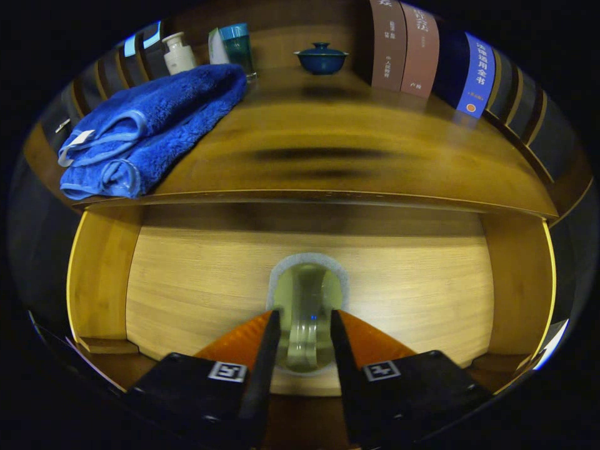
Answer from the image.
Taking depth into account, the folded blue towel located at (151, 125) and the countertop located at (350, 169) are 12.9 cm apart.
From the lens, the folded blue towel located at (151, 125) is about 8.6 cm away.
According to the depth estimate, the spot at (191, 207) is 23.7 cm from the camera.
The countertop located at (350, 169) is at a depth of 11.3 cm.
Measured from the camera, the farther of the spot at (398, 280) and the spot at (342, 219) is the spot at (342, 219).
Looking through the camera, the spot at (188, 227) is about 22.3 cm away.
